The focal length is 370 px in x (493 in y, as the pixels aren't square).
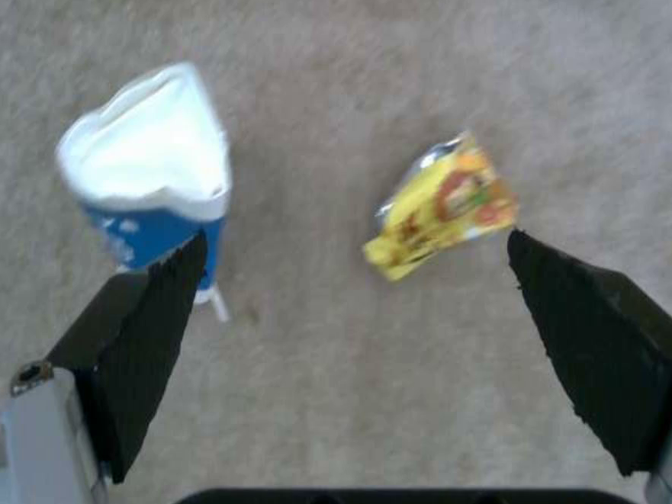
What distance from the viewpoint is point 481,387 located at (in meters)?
0.26

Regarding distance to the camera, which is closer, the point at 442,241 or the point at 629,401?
the point at 629,401

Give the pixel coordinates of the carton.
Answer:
(149, 178)

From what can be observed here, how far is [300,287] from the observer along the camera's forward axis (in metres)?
0.24

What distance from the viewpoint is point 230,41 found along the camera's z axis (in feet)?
0.81

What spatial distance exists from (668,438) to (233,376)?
0.21m

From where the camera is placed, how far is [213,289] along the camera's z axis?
0.24 meters

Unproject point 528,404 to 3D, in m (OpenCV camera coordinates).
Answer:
(0.133, 0.080, 0.258)

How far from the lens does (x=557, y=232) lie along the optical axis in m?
0.27

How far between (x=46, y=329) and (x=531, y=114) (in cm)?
34.3

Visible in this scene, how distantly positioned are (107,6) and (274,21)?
0.11m

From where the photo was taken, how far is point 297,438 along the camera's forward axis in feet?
0.78

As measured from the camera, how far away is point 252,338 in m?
0.24

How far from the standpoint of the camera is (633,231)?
27.6cm

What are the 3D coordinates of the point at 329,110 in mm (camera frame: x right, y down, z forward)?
(-5, -73, 255)

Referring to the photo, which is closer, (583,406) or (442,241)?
(583,406)

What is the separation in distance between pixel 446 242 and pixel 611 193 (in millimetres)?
141
